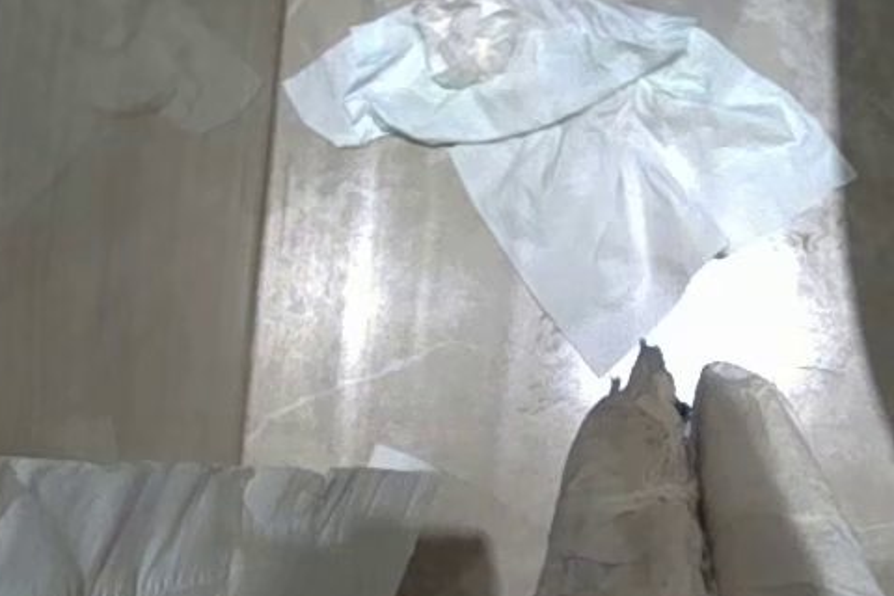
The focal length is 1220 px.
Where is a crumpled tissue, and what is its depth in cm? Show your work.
Pixel: (589, 146)
Edges: (418, 1), (719, 256)
Size in the image = √((719 − 418)² + (256 − 1)²) = 394 px
Real size ≈ 19.8 cm
Depth = focal length × real size / size in the image = 1220 × 19.8 / 394 = 61.3 cm
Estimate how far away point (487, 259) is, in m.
0.622
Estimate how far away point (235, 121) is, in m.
0.568
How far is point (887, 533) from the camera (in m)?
0.604
